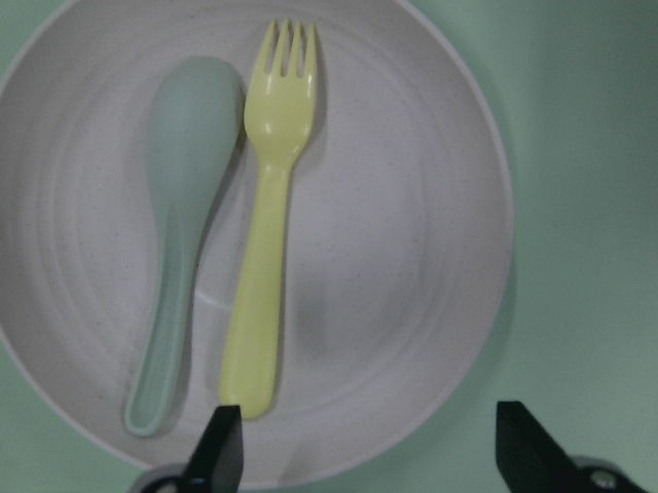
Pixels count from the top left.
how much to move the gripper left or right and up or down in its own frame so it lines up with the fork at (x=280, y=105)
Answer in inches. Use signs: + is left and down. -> +1.2, -4.3
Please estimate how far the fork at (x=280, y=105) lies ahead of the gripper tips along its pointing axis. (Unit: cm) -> 3.1
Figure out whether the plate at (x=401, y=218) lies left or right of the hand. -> right
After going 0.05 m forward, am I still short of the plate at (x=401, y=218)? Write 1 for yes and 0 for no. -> 0
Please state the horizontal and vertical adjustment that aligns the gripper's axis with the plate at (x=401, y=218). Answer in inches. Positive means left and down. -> -0.6, -2.6
